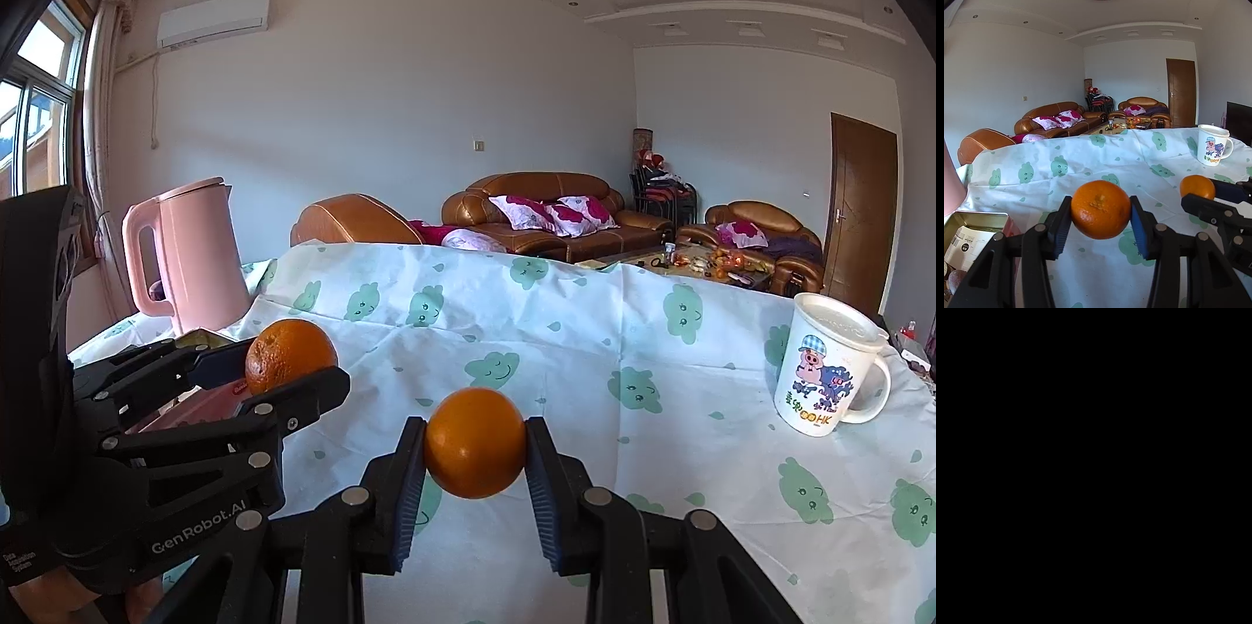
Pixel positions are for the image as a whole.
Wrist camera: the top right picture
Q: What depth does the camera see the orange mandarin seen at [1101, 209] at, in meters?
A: 0.09 meters
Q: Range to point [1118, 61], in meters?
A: 3.81 meters
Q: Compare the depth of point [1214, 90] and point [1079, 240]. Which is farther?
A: Point [1214, 90]
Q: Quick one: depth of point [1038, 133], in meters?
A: 2.10 meters
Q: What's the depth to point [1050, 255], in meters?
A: 0.06 meters
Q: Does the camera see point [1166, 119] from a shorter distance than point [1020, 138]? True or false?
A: False
